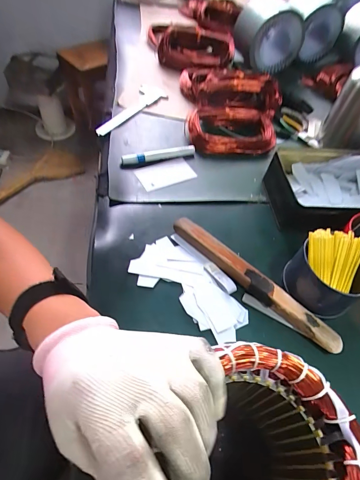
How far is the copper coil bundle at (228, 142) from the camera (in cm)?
63.8
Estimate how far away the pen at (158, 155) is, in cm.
57.9
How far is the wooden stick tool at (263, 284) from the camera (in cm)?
43.8
